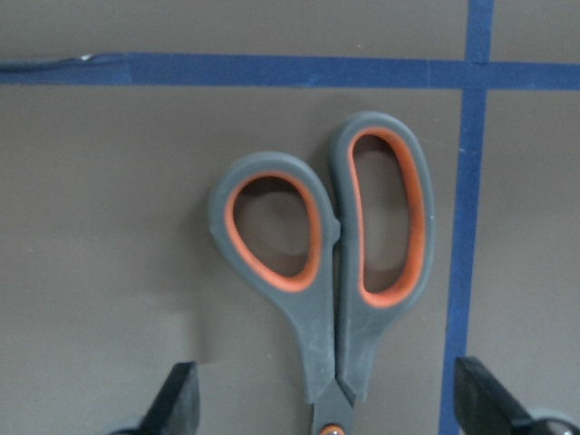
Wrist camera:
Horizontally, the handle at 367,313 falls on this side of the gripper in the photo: right
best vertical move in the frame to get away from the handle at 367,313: down
